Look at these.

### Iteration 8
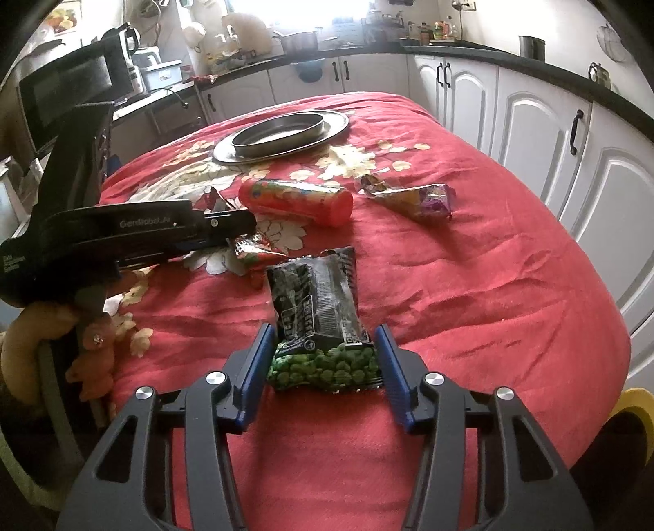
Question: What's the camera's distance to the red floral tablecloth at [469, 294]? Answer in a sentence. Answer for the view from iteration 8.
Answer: The red floral tablecloth at [469, 294] sits about 12.3cm away.

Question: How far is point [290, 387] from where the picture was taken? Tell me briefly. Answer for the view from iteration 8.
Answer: Maybe 10.2cm.


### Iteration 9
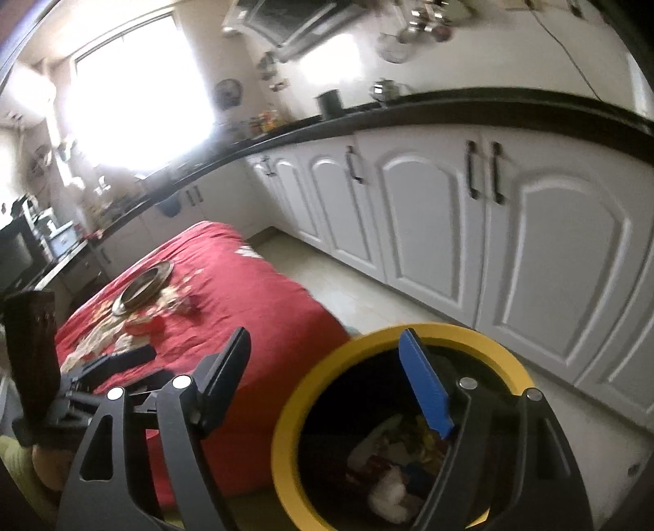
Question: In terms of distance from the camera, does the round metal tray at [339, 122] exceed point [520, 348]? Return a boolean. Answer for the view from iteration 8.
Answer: True

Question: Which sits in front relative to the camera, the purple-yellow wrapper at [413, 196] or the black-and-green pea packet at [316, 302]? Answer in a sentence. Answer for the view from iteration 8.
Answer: The black-and-green pea packet is closer.

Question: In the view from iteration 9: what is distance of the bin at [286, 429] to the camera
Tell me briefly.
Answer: 21.8cm from the camera.

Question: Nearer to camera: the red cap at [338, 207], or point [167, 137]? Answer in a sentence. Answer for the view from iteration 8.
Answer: I'd say the red cap at [338, 207].

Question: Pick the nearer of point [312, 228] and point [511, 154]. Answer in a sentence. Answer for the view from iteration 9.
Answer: Point [511, 154] is in front.

